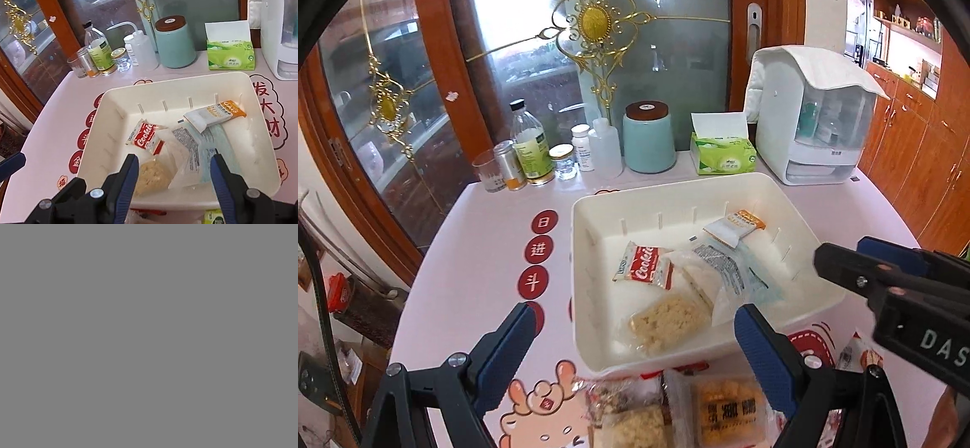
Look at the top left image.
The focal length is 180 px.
farther object (the orange-and-white bar at (218,113) | the teal canister at (175,43)) = the teal canister
closest between the pale crisp pack at (150,177) and the red cookie pack at (147,138) = the pale crisp pack
camera-nearest of the white bin at (173,82) and the green tissue box at (231,56) = the white bin
object width the teal canister at (175,43) = 99 mm
